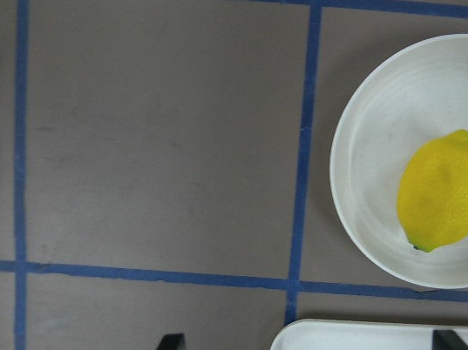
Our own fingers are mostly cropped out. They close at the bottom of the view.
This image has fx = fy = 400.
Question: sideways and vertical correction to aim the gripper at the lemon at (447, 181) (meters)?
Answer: right: 0.106; up: 0.055

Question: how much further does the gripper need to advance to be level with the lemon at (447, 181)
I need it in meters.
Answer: 0.129

